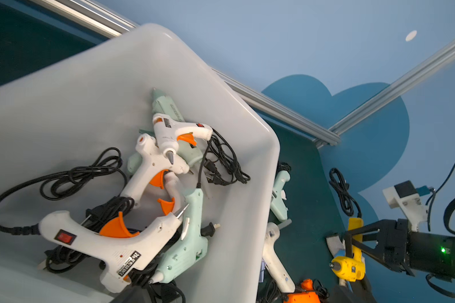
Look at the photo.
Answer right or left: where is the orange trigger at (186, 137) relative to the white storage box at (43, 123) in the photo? Right.
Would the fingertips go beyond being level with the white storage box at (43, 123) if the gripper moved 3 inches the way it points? No.
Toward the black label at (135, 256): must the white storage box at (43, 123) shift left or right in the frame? Right.
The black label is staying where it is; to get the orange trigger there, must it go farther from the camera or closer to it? Closer.
